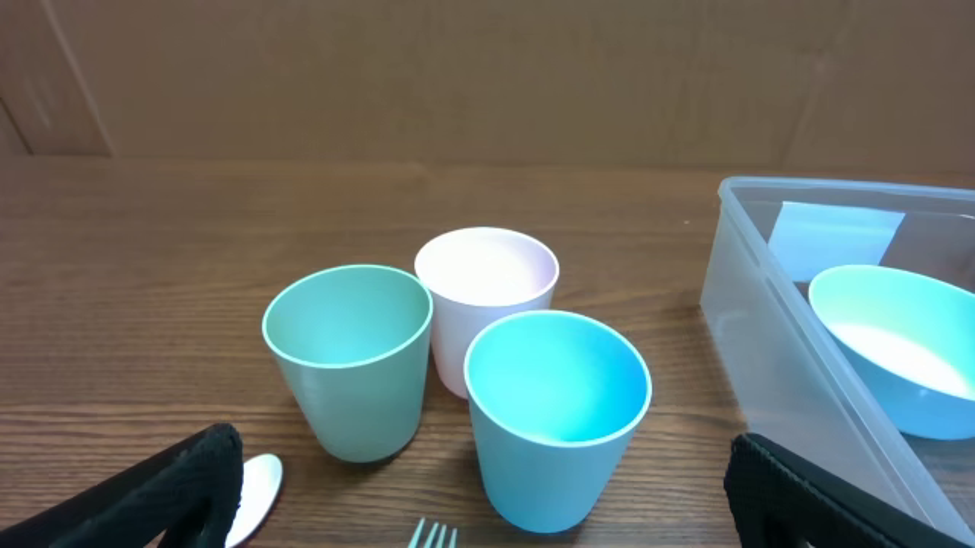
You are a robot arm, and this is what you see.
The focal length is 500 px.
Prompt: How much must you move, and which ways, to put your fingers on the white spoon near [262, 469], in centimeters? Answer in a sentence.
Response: To bring the fingertips to the white spoon near [262, 469], the gripper must move 11.4 centimeters left, 12.6 centimeters down and 10.9 centimeters forward.

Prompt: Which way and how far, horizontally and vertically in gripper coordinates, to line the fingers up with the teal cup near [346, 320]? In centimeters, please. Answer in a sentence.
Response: In the tool frame, pointing the fingers straight at the teal cup near [346, 320] calls for a shift of 7.9 centimeters left and 7.1 centimeters down.

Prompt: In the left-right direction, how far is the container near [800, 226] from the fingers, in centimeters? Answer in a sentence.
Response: Lining my fingers up with the container near [800, 226] takes a sideways move of 21.2 centimeters right.

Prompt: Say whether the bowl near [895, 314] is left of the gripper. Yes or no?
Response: No.

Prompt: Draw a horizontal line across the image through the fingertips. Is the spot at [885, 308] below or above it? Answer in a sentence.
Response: The spot at [885, 308] appears above the fingertips in the image.

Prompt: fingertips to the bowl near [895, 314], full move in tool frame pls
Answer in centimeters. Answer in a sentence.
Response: Measured from the fingertips in the tool frame, the bowl near [895, 314] lies 27.9 centimeters right, 10.0 centimeters down and 22.1 centimeters forward.

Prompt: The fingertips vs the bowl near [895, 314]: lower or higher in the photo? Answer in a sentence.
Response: The fingertips are lower in the photo.

